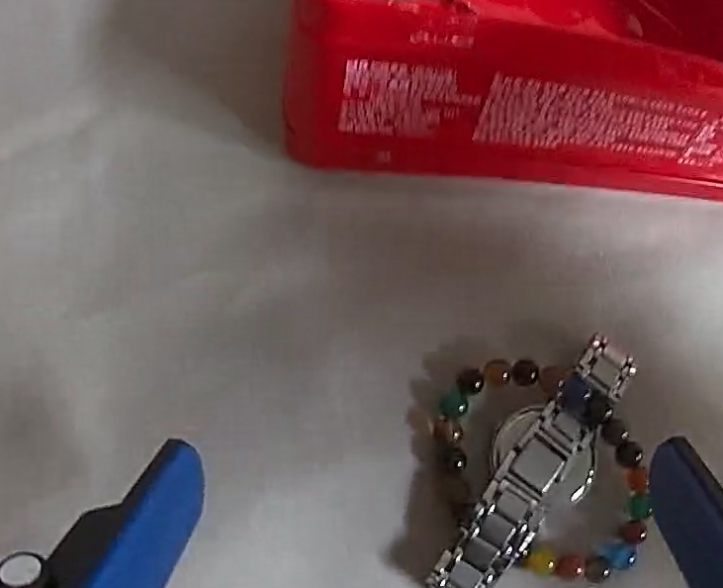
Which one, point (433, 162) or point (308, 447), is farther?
point (433, 162)

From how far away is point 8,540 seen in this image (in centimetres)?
13.3

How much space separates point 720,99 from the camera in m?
0.172

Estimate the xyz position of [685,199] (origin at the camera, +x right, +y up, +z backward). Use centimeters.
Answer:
(13.0, 3.9, -21.9)

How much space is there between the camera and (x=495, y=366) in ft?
0.551

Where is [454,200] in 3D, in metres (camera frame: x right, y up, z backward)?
(0.031, 0.032, -0.203)

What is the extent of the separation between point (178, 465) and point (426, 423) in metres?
0.080

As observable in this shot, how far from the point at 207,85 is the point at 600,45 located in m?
0.142

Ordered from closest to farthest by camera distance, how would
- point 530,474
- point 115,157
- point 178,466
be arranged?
1. point 178,466
2. point 530,474
3. point 115,157

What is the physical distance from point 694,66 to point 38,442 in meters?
0.225

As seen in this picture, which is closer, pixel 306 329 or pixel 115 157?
pixel 306 329

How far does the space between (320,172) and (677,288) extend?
0.133 meters

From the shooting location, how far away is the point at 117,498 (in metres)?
0.144

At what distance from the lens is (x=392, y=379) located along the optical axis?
169 millimetres

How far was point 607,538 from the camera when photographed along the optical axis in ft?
0.496

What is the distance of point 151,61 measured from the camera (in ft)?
0.727

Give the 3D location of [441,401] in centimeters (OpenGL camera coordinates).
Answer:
(2.2, -3.0, -16.5)

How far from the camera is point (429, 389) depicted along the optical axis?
169 mm

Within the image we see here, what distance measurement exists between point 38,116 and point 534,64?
0.589 ft

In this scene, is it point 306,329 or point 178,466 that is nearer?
point 178,466

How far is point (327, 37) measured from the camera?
0.156 meters

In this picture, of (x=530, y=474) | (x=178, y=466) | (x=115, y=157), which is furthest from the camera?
(x=115, y=157)

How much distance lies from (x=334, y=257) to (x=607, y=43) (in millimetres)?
105
